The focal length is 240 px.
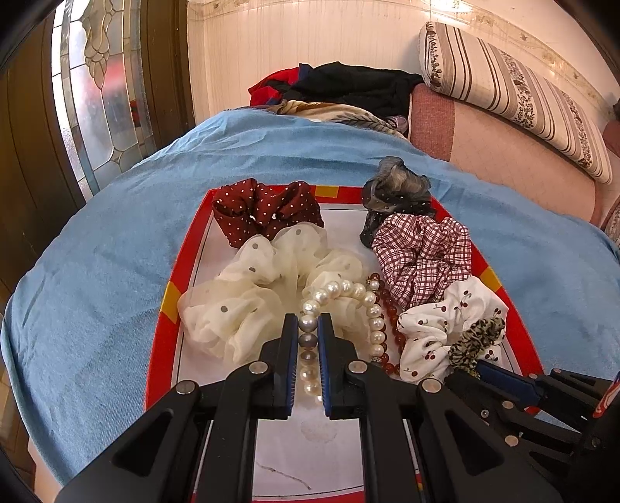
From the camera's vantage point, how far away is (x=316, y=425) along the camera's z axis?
0.366 feet

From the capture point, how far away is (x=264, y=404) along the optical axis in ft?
0.213

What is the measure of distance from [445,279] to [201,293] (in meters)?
0.166

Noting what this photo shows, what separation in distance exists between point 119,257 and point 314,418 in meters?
0.237

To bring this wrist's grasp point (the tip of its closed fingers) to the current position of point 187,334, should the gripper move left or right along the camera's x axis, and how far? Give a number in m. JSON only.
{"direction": "left", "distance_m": 0.080}

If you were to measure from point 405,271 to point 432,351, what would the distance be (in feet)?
0.216

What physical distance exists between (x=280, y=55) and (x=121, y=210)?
2.641 ft

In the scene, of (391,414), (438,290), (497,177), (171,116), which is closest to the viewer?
(391,414)

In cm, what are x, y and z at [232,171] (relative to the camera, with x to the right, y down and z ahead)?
(-11.5, -13.2, 33.0)

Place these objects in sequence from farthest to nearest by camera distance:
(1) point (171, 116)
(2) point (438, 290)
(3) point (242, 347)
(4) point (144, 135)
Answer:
1. (1) point (171, 116)
2. (4) point (144, 135)
3. (2) point (438, 290)
4. (3) point (242, 347)

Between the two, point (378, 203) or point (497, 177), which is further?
point (497, 177)

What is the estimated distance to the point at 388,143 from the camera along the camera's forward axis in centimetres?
45.4

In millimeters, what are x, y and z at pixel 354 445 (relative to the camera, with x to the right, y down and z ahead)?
(26, 106, 102)

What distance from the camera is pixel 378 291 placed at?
17.1 cm

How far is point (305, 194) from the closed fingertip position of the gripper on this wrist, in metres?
0.089

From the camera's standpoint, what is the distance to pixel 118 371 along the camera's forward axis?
0.386 ft

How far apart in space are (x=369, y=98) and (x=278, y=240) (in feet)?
1.902

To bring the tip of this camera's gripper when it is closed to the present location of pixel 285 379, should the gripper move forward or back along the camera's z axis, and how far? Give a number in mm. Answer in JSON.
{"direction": "back", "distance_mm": 57}

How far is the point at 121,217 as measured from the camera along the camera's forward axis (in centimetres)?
24.4

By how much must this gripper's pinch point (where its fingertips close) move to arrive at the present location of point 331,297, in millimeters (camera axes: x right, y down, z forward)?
(13, -13, 3)

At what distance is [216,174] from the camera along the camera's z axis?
32.8cm

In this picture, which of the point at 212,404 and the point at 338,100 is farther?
the point at 338,100

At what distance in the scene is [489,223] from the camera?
280 millimetres

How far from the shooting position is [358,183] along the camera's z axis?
0.318 meters

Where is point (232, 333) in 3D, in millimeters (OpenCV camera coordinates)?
(-39, 38, 114)

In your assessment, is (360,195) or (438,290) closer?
(438,290)

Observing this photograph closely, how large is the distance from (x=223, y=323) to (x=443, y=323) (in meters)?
0.130
